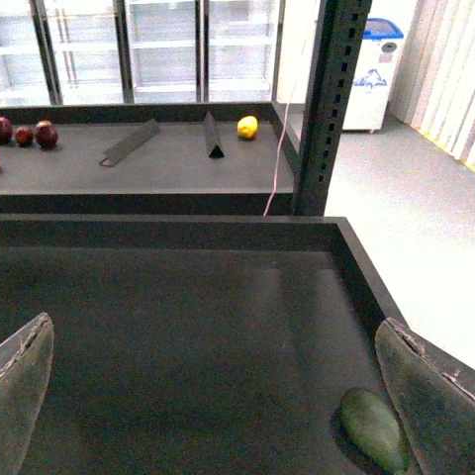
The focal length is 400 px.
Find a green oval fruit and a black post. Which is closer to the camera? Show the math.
Green oval fruit: pixel (370, 423), depth ≈ 45.1 cm
Black post: pixel (341, 17), depth ≈ 60.0 cm
Comparison: 45.1 < 60.0
Closer: green oval fruit
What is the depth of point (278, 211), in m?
0.88
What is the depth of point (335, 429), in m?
0.48
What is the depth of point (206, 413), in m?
0.51
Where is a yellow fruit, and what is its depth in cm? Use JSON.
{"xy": [246, 126], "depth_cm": 132.3}
